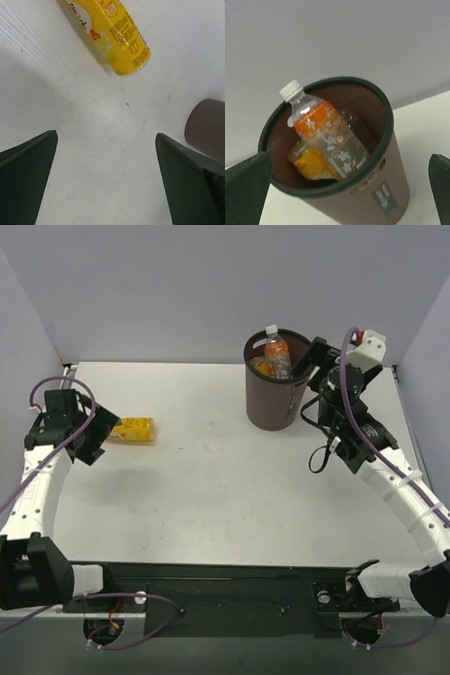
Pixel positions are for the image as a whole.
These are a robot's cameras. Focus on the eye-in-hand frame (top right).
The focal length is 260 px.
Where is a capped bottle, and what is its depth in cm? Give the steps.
Location: (327, 137)
Edges: (304, 141), (339, 114)
Size in the image = sqrt((339 - 304)^2 + (141 - 114)^2) = 44 px
Real size: about 6.1 cm
Depth = focal length * real size / size in the image = 260 * 6.1 / 44 = 36.0 cm
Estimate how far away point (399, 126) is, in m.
0.61
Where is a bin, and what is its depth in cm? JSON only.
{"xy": [363, 200], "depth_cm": 34.4}
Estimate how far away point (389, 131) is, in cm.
31.3
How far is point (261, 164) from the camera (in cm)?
13.4
